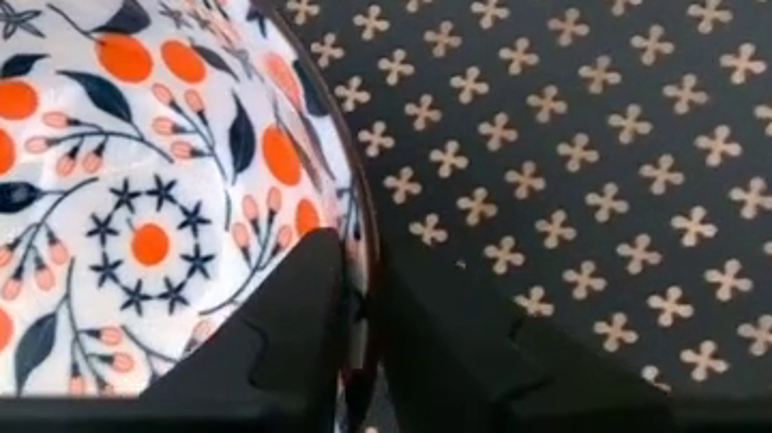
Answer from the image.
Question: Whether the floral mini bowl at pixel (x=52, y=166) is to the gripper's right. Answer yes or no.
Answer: No

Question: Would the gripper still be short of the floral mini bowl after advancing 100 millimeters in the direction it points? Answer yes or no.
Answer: No

